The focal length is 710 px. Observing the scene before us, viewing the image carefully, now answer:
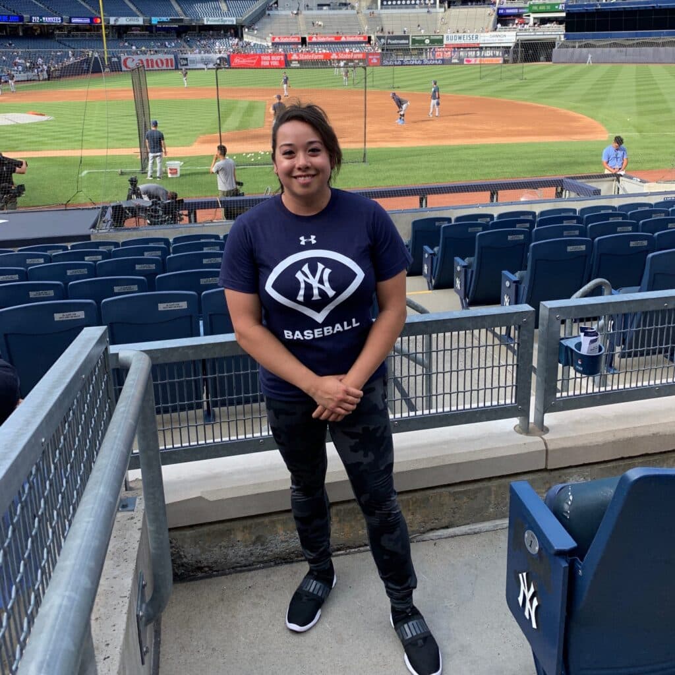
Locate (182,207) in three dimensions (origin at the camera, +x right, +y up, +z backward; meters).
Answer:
(-2.93, 2.45, -13.34)

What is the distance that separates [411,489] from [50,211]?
40.0 feet

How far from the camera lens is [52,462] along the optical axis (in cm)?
176

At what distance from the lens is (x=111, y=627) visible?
6.45 feet

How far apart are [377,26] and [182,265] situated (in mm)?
70166

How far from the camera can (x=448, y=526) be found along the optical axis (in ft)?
11.6

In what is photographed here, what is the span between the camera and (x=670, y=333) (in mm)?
3834

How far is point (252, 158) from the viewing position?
21641 mm

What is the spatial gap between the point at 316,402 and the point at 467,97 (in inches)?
1498

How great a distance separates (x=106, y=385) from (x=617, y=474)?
2619mm

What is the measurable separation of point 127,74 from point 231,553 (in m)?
53.2

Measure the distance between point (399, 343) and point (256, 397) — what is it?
0.88 metres

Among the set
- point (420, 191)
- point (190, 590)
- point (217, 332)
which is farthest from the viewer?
point (420, 191)

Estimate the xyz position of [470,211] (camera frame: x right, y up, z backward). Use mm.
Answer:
(2402, 2271, -12703)

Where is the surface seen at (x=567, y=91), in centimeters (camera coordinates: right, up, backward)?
(1198, 1284, -3681)

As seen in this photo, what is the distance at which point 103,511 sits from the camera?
1465 millimetres

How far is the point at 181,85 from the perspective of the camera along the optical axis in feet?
146

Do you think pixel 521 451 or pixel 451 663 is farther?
pixel 521 451

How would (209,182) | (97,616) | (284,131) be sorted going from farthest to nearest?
(209,182) > (284,131) > (97,616)

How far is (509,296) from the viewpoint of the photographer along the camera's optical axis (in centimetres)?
661

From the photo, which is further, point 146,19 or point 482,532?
point 146,19

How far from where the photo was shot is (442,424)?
11.9 ft
